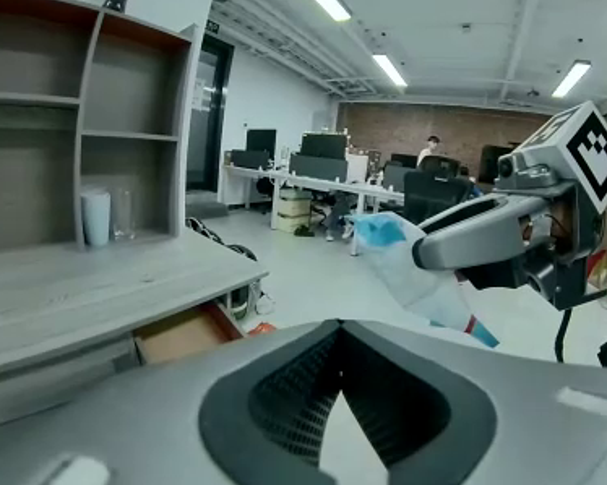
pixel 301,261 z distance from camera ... 7.9 ft
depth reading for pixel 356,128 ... 16.4 ft
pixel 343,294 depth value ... 6.2 ft
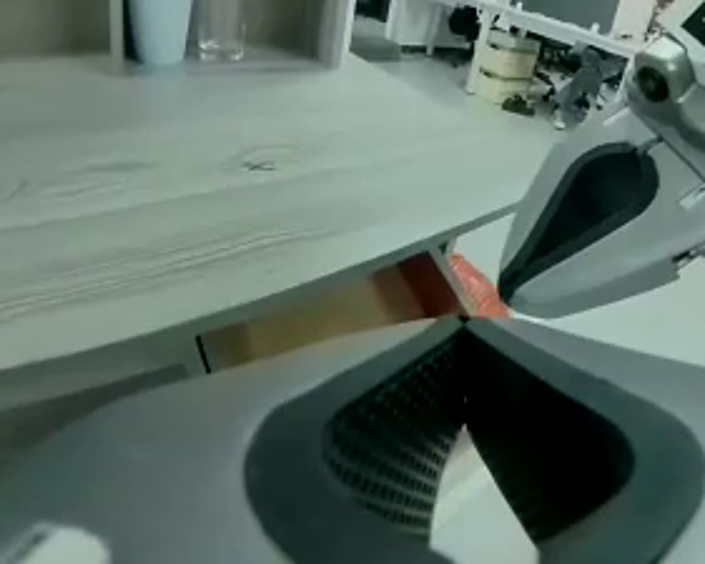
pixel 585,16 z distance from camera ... 5.1 ft
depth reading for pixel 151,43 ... 1.2 ft
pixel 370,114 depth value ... 1.1 ft
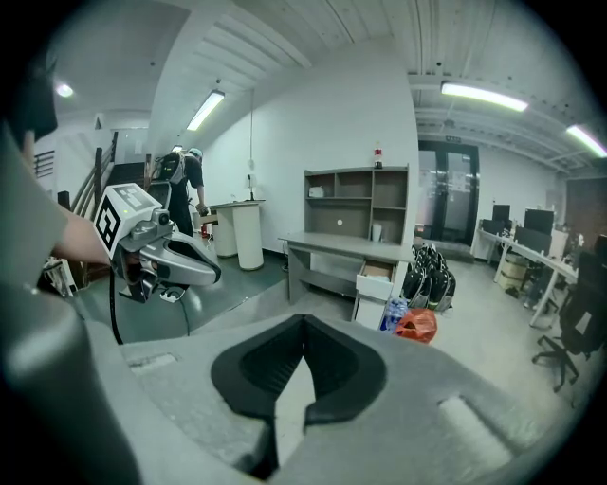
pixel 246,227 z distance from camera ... 4.8 ft
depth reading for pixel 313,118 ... 3.9 ft
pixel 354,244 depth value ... 3.3 ft
